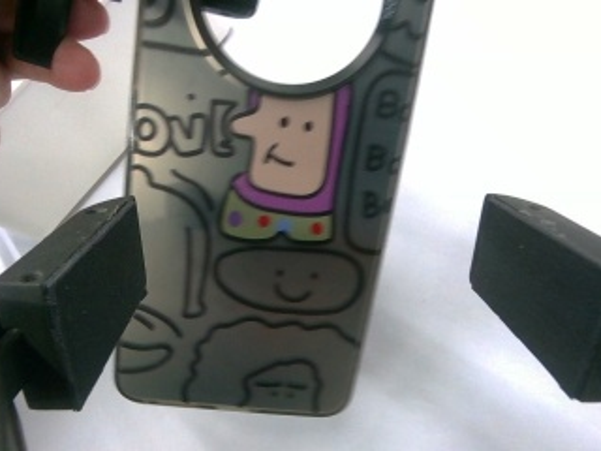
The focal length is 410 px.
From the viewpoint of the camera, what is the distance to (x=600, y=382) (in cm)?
7.3

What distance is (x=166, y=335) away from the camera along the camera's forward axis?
0.410 ft

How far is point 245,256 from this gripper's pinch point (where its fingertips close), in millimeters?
21

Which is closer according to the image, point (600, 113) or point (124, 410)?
point (600, 113)

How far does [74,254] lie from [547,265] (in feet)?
0.279

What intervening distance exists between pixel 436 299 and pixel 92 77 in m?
0.157

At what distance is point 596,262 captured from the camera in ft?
0.222

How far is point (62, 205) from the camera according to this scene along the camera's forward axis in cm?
32.0

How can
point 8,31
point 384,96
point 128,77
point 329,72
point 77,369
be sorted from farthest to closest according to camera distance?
point 128,77 → point 329,72 → point 8,31 → point 384,96 → point 77,369

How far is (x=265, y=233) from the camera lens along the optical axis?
4.73 inches

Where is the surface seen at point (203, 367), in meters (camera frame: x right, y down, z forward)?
(-0.031, 0.045, 0.128)

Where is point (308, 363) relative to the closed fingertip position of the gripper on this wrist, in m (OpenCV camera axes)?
(0.000, 0.038, 0.018)

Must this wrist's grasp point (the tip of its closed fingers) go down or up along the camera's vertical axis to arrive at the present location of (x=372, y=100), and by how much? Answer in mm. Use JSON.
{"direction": "up", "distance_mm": 41}

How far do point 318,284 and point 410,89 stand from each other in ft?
0.203

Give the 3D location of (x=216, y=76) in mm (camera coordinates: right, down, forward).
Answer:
(-23, -40, 109)

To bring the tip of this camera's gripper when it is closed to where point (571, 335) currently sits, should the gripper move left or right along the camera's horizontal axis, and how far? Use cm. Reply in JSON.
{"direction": "right", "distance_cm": 4.5}

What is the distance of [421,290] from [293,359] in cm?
7.7

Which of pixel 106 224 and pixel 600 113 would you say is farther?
pixel 600 113

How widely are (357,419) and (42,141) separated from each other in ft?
0.937

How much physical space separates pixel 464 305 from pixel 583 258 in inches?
4.18

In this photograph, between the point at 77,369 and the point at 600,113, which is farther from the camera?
the point at 600,113

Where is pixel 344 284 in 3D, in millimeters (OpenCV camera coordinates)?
(13, 18, 125)

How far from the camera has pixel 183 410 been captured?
19.9 centimetres

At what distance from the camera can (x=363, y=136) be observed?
0.381 feet

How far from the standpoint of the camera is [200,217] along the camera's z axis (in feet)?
0.386

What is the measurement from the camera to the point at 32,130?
284 millimetres

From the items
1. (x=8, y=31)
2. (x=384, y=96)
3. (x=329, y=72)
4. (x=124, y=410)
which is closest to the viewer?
(x=384, y=96)
